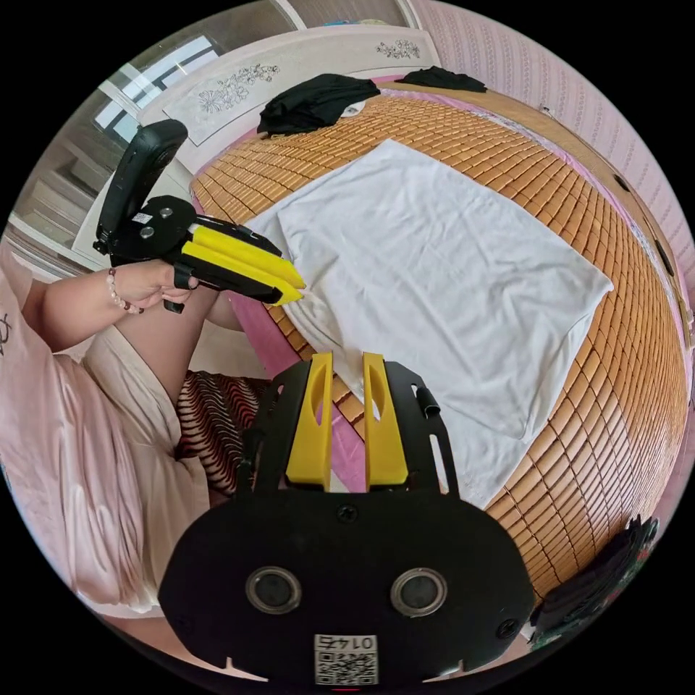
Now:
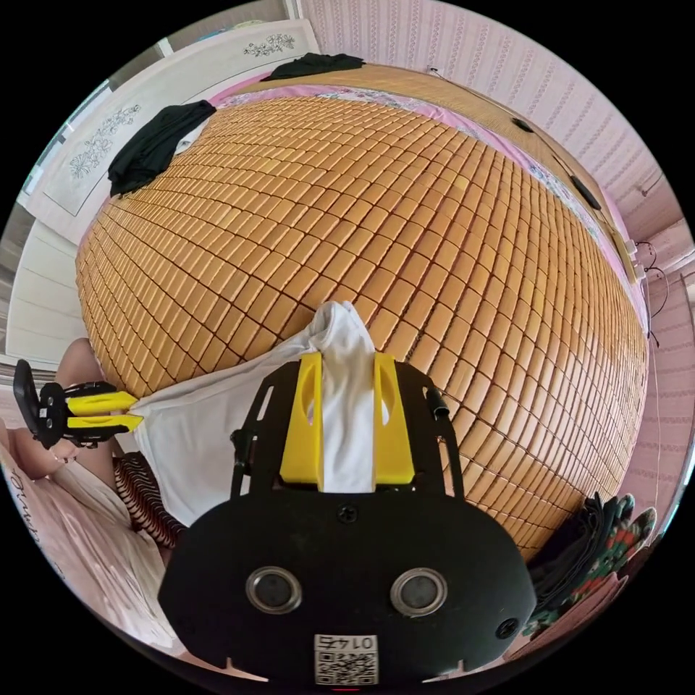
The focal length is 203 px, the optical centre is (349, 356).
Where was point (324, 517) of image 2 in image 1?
on the gripper
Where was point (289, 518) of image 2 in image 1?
on the gripper
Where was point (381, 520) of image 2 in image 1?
on the gripper
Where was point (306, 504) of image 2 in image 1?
on the gripper
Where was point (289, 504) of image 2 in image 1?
on the gripper
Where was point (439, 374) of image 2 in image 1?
[600, 348]
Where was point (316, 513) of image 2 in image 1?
on the gripper
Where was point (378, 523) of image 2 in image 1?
on the gripper
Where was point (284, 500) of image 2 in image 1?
on the gripper
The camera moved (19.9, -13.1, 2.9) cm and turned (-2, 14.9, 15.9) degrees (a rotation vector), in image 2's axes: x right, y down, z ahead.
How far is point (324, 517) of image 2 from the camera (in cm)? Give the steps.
Match in image 1: it moves with the camera, so can't triangulate
Depth by eye: about 4.3 cm
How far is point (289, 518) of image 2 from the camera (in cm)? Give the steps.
Match in image 1: it moves with the camera, so can't triangulate
Depth by eye: about 4.2 cm
